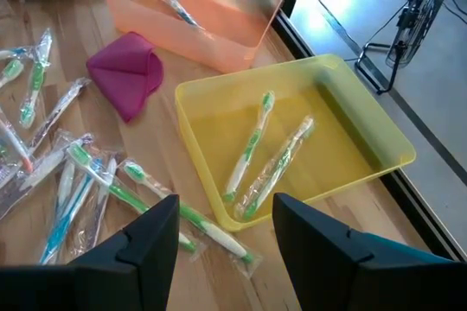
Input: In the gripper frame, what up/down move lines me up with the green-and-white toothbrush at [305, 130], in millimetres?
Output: Down 51 mm
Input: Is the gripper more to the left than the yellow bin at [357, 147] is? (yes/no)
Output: Yes
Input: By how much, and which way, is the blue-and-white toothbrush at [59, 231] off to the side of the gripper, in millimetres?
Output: Left 161 mm
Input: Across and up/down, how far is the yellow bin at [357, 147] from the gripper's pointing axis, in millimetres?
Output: Right 208 mm; down 74 mm
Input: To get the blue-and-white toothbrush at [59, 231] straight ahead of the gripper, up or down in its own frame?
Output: Down
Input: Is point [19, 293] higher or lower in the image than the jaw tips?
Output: Lower
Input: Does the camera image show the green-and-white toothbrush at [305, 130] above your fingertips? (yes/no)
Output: Yes
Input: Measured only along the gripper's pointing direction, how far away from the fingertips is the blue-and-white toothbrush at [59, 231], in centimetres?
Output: 14.5 cm
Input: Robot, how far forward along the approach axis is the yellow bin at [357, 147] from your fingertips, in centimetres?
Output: 28.2 cm
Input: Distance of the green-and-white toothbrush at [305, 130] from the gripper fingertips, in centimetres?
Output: 32.4 cm
